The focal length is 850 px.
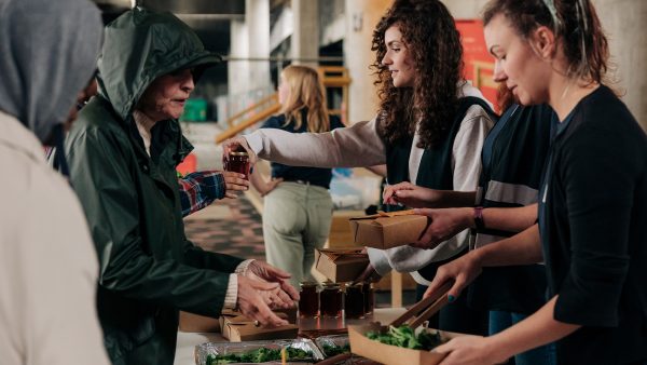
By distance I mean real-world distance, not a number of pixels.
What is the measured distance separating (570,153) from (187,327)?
1763mm

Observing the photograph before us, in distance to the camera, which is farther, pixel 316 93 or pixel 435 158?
pixel 316 93

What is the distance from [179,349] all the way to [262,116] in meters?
9.76

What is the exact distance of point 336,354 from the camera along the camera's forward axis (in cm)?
246

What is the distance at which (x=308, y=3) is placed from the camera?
45.8ft

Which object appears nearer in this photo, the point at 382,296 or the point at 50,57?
the point at 50,57

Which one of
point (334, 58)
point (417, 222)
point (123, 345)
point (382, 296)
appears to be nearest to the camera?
point (123, 345)

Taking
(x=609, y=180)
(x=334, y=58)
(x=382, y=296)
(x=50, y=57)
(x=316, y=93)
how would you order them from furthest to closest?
1. (x=334, y=58)
2. (x=382, y=296)
3. (x=316, y=93)
4. (x=609, y=180)
5. (x=50, y=57)

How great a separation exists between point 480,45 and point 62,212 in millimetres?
5742

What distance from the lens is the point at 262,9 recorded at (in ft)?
45.6

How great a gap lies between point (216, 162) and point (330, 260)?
1015 cm

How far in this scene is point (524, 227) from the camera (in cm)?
252

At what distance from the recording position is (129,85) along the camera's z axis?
2.10 m

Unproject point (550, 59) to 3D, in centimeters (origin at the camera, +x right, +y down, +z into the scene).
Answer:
(47, -25, 175)

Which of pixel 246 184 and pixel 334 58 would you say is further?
pixel 334 58

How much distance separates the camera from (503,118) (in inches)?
106

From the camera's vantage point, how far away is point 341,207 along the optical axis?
7.02 m

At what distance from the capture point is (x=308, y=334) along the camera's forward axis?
2752mm

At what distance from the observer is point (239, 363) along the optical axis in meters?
2.38

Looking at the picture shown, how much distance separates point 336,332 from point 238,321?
324 millimetres

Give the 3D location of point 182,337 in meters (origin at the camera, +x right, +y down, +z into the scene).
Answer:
(-0.49, 0.54, 2.94)

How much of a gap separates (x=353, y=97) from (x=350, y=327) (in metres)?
10.6

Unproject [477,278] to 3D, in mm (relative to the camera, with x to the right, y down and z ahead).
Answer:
(476, 296, 2629)
